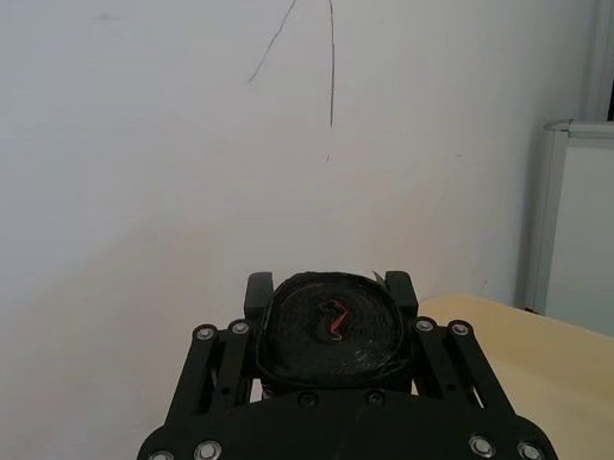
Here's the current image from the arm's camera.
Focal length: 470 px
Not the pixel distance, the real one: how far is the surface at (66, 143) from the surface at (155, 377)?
6.1 in

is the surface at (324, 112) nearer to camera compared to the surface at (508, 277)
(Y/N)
Y

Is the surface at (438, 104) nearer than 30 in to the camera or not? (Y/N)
Y

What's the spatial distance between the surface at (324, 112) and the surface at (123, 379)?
9.2 in

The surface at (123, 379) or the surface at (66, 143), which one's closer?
the surface at (66, 143)

